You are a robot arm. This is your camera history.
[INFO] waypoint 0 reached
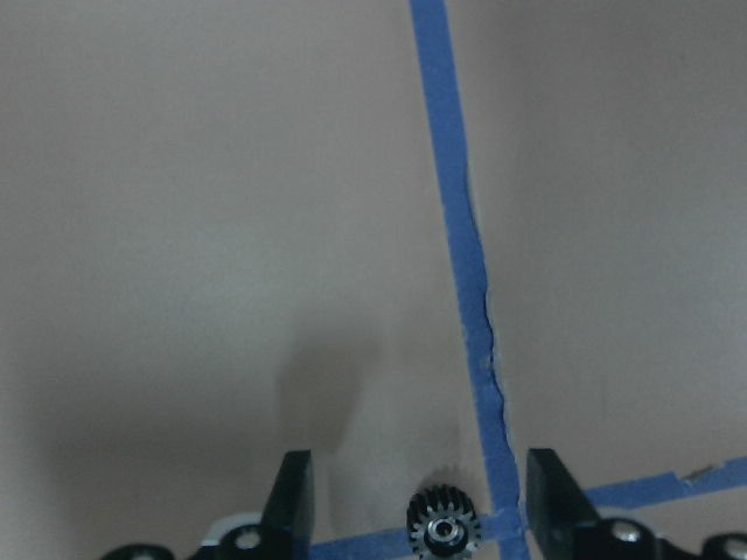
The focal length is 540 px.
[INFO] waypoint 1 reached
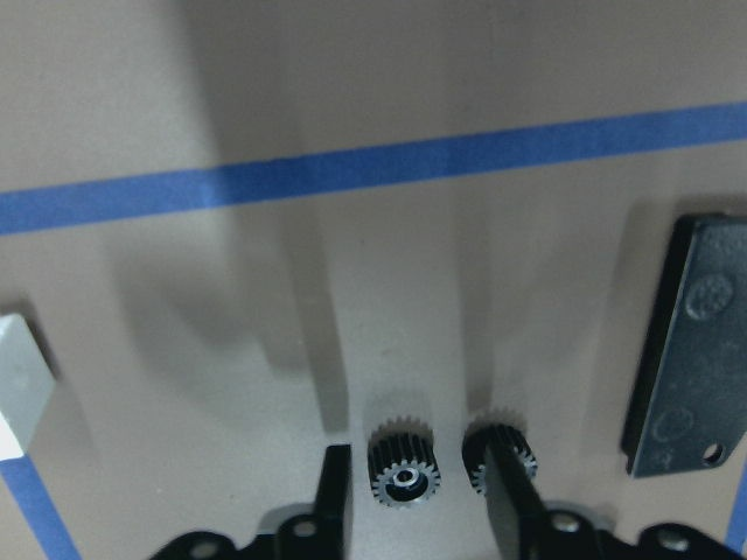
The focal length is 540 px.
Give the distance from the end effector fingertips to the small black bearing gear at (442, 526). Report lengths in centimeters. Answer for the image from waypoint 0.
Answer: 1.9 cm.
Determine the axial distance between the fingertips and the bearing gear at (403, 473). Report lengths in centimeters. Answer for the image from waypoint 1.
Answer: 0.9 cm.
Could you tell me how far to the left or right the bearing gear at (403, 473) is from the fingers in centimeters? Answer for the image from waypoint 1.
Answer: 0.4 cm to the left.
